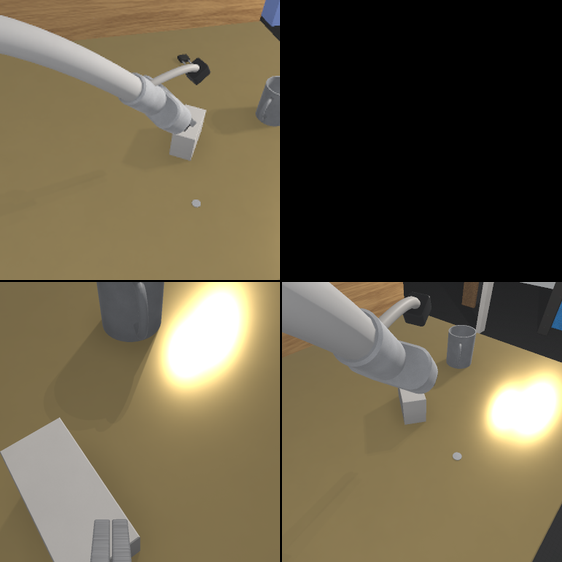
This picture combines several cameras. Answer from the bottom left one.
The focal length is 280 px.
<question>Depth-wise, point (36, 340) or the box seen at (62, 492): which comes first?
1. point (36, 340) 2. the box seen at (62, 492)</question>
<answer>2</answer>
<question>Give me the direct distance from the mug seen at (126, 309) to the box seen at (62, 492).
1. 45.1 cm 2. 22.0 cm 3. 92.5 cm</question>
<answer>2</answer>
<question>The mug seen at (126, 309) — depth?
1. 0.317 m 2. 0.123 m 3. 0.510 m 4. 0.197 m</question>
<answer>1</answer>
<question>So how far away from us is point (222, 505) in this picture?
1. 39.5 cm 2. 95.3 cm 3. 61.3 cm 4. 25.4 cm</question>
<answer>4</answer>
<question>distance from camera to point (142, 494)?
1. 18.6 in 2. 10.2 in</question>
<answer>2</answer>
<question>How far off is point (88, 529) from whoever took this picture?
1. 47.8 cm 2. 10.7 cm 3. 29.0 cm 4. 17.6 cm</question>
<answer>4</answer>
